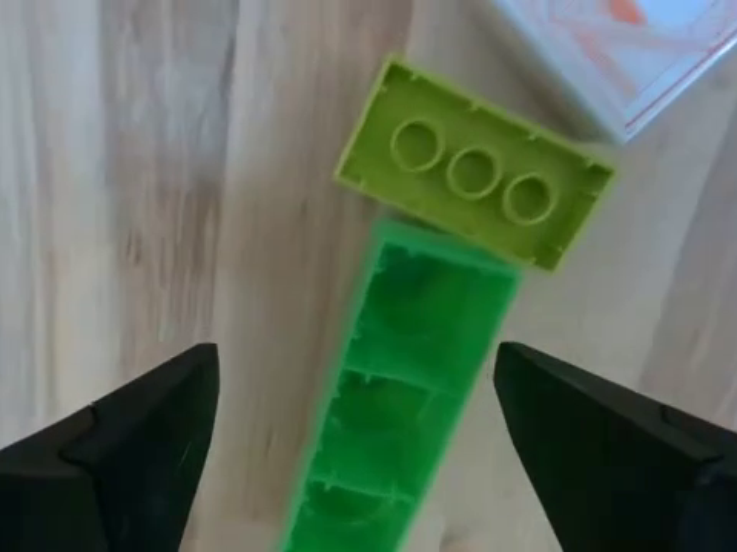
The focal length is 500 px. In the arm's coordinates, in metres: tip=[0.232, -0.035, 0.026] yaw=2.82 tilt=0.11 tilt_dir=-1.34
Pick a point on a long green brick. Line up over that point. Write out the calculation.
Long green brick: pixel (461, 163)
Going straight down, the gripper lands at: (363, 327)
Error right in the image ≈ 0.023 m
Error up in the image ≈ 0.042 m
Image right, in the arm's axes = (cos(yaw), sin(yaw)) = (cos(2.82), sin(2.82)) = (-0.949, 0.316)
Image up, in the arm's axes = (-sin(yaw), cos(yaw)) = (-0.316, -0.949)
Move = error right · image right + error up · image up = 0.023 · (-0.949, 0.316) + 0.042 · (-0.316, -0.949) = (-0.035, -0.033) m
Target = tip + move = (0.232, -0.035) + (-0.035, -0.033) = (0.197, -0.068) m
Length of the move = √((-0.035)² + (-0.033)²) = 0.048 m
Lined up before moving (within 0.02 m)? 0.048 ≥ 0.02, so no
